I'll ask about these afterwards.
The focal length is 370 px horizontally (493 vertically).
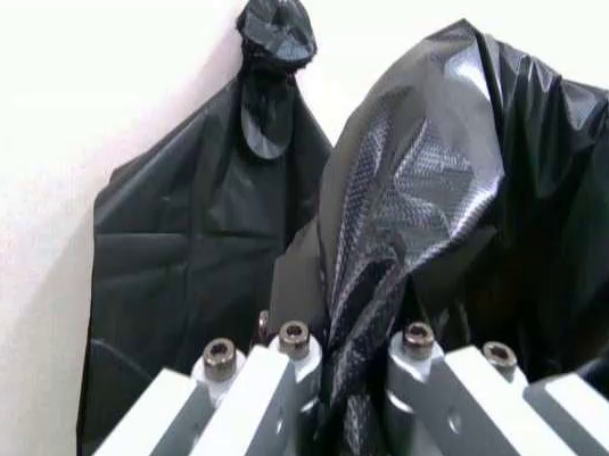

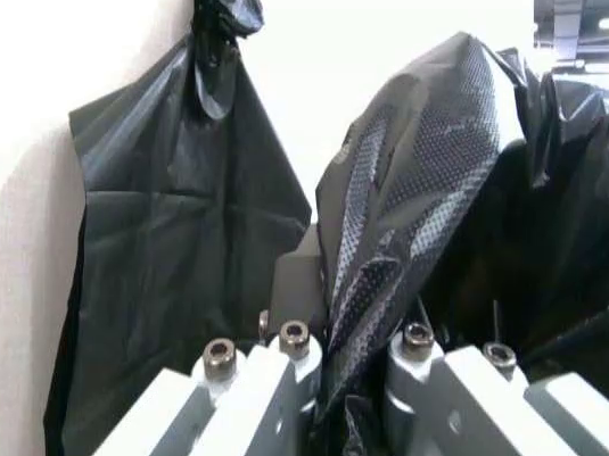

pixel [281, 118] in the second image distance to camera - 50 cm
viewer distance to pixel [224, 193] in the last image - 41 cm
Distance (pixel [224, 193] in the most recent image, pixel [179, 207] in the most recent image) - 6 cm
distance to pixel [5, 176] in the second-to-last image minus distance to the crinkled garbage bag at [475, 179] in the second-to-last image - 18 cm
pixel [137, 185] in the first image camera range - 29 cm
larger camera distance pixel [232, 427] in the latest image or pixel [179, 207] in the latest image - pixel [179, 207] in the latest image
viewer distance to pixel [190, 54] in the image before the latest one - 34 cm
